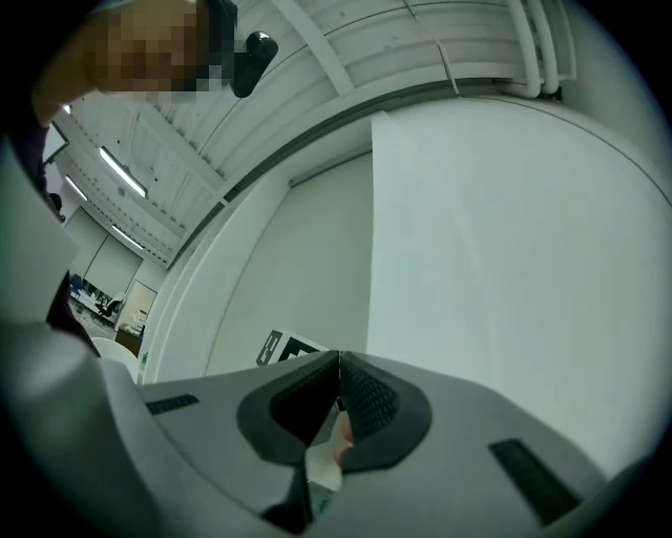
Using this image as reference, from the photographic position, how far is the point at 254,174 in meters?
1.418

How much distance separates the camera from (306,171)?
1197 millimetres

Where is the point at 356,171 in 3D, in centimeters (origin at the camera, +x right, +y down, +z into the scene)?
(11.3, -59.0, 86.3)

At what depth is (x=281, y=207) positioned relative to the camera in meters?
1.076

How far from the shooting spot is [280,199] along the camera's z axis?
114.7 cm

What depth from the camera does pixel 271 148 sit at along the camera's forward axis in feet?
3.801

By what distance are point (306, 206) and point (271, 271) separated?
0.445m

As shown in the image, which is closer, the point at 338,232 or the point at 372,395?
the point at 372,395

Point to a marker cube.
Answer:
(286, 347)

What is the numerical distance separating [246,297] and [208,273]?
22.5 centimetres

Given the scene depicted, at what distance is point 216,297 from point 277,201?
0.817 m

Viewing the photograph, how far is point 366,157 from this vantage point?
935 mm

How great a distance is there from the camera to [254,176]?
1.426m

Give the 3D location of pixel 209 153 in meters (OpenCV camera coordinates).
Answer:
(-1.468, -1.329, 1.276)

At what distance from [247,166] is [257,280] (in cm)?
134.7

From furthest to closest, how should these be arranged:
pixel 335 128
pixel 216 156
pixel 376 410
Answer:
pixel 216 156 > pixel 335 128 > pixel 376 410

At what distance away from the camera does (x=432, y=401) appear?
4.5 centimetres

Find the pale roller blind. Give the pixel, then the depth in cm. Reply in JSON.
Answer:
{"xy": [306, 263], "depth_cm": 61.5}

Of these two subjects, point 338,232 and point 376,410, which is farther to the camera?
point 338,232

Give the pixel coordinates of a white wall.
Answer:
(503, 241)
